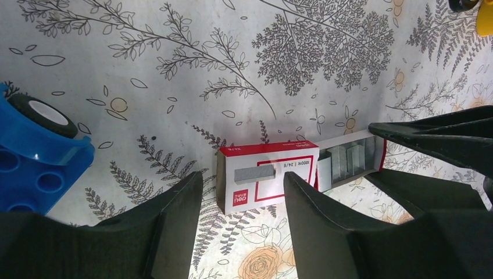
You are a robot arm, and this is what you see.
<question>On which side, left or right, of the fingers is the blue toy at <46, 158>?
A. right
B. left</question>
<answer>B. left</answer>
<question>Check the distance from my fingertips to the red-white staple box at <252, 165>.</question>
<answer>0.007 metres</answer>
